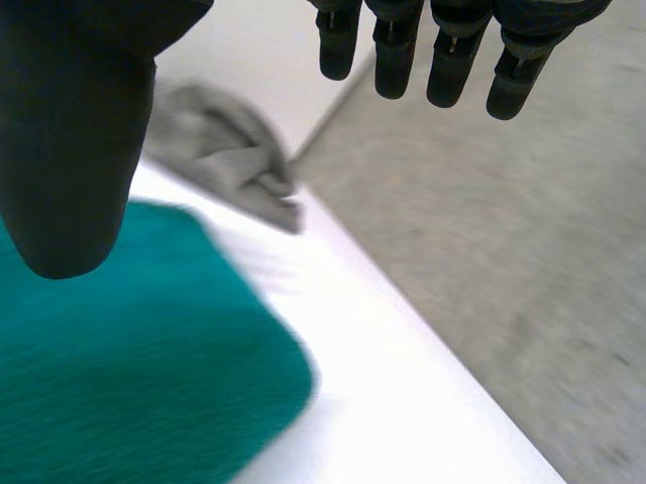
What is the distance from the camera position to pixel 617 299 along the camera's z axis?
1.756 ft

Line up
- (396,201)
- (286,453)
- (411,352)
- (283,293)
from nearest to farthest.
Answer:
(286,453)
(283,293)
(411,352)
(396,201)

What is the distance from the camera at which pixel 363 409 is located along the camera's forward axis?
13.32 inches

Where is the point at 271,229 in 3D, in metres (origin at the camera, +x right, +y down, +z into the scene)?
(-0.064, -0.012, 0.530)

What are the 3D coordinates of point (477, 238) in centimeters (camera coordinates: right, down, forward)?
(26.5, -0.1, 66.5)

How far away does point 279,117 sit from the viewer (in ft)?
2.767

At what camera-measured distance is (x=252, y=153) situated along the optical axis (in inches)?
23.41

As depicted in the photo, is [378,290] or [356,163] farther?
[356,163]

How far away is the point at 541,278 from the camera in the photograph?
1.955ft

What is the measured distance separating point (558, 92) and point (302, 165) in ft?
1.744

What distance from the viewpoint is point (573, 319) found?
560mm

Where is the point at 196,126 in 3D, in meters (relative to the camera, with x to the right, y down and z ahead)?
(-0.167, -0.152, 0.538)

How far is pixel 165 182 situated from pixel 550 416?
0.597m

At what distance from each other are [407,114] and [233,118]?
0.377m

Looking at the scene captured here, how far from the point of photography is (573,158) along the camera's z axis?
0.601 m

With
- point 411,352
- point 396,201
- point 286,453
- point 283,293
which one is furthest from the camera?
point 396,201

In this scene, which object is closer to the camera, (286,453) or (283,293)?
(286,453)

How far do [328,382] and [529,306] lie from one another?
406mm

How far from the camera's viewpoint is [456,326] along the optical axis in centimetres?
65.8

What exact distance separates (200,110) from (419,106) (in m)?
0.435

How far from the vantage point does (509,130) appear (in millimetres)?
668

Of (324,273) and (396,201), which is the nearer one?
(324,273)

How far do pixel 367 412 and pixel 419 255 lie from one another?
424mm
